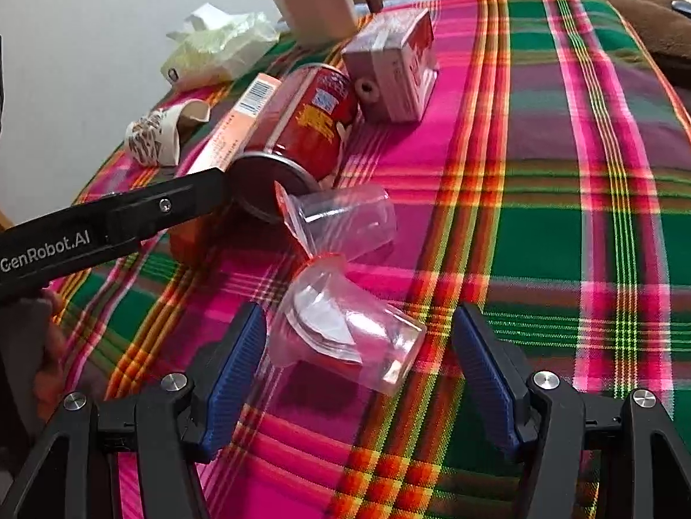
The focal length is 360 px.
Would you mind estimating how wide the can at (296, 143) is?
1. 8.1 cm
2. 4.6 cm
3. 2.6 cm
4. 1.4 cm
2

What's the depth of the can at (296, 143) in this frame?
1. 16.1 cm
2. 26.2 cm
1

